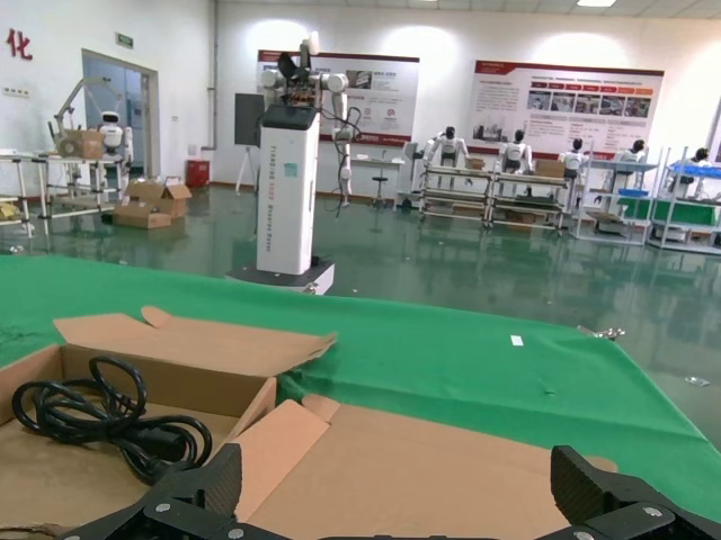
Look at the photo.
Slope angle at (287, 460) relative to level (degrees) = 40 deg
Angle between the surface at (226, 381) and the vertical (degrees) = 10 deg
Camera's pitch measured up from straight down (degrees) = 74 deg
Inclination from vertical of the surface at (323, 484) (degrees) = 80 deg
